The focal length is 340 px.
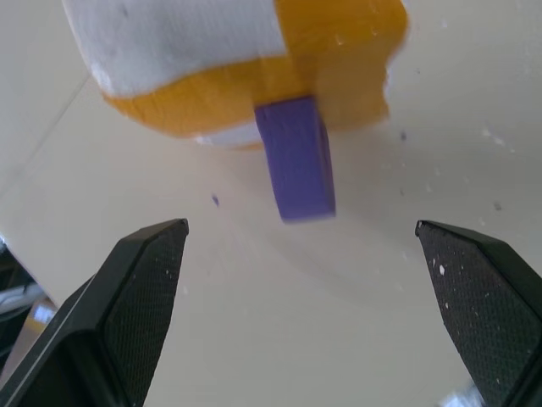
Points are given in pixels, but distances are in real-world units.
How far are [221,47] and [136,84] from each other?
0.101 ft

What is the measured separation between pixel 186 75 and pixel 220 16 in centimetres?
2.0

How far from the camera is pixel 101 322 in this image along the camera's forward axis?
0.190 feet

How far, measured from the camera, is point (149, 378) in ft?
0.238

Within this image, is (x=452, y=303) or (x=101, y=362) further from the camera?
(x=452, y=303)

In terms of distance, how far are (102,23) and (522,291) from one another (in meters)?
0.122

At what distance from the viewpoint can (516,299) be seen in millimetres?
63

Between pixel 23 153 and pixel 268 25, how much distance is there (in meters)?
0.335

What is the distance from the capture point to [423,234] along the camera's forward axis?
100mm

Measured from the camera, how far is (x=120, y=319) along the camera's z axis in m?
0.062

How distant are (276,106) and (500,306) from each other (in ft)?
0.291

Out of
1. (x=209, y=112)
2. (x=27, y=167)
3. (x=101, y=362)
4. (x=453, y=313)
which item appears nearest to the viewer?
(x=101, y=362)

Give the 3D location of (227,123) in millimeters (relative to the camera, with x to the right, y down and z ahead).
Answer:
(-17, -32, 131)

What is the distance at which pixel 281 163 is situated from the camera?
0.416 ft

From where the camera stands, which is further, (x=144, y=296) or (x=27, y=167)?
(x=27, y=167)

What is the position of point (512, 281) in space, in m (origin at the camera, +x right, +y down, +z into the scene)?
(0.048, 0.015, 0.066)

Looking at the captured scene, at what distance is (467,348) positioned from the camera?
3.11 inches

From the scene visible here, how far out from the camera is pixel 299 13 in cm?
8.4

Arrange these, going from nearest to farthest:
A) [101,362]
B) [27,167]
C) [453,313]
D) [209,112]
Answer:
1. [101,362]
2. [453,313]
3. [209,112]
4. [27,167]

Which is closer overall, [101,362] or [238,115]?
[101,362]

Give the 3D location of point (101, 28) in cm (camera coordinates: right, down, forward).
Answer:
(-4.8, -5.1, 9.5)

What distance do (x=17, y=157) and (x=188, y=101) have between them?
1.002 feet

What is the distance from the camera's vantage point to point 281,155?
4.94 inches
